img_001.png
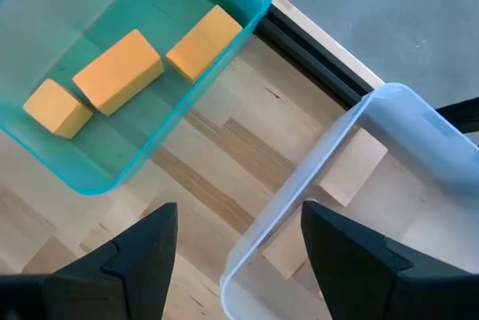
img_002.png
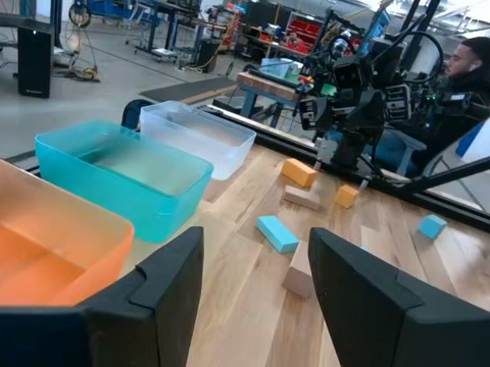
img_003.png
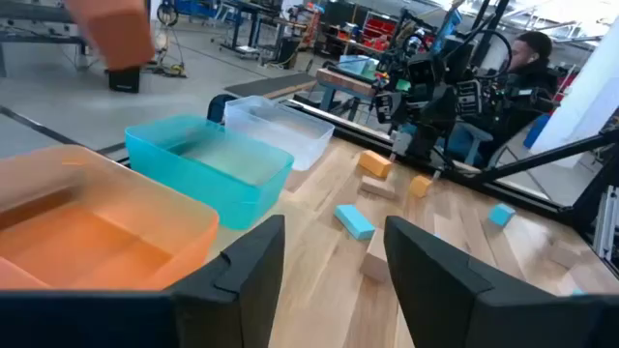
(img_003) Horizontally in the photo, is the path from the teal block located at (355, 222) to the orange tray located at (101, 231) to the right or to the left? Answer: left
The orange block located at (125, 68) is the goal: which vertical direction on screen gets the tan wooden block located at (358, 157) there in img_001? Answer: up
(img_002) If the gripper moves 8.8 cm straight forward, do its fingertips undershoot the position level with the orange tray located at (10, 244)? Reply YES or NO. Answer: YES
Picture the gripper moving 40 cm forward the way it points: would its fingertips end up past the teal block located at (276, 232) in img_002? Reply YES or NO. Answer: YES
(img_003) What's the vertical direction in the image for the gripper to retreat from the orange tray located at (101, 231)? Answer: up
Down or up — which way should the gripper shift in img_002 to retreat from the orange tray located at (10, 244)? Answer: up
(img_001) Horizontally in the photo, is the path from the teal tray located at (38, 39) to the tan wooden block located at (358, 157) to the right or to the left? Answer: right
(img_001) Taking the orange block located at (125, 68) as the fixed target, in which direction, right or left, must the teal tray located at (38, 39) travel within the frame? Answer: right
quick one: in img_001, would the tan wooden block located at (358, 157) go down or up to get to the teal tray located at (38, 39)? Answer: up
